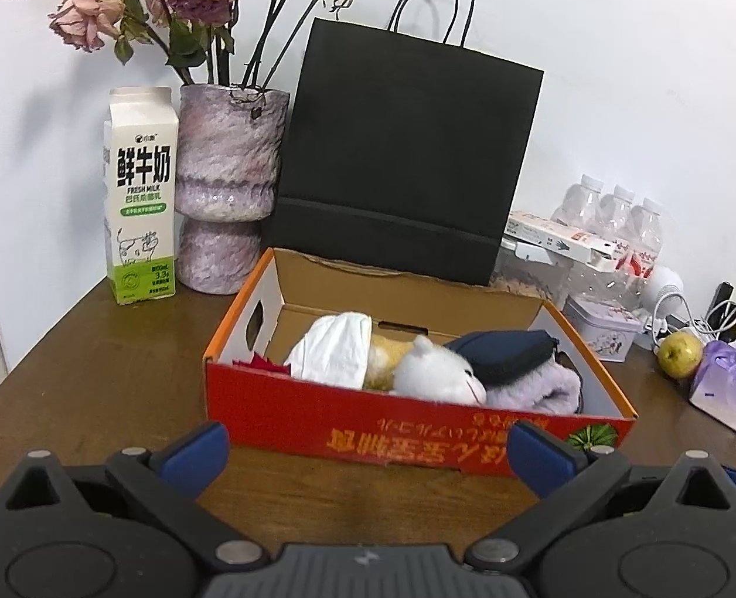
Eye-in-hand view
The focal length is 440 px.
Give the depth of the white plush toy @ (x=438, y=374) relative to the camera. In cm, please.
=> 27.6 cm
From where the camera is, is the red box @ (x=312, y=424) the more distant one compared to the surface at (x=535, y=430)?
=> yes
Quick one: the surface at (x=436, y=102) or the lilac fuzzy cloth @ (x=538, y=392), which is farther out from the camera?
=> the surface at (x=436, y=102)
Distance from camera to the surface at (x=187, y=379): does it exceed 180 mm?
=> yes
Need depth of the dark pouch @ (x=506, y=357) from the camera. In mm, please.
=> 315 mm
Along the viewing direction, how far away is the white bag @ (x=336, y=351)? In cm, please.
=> 33.7 cm
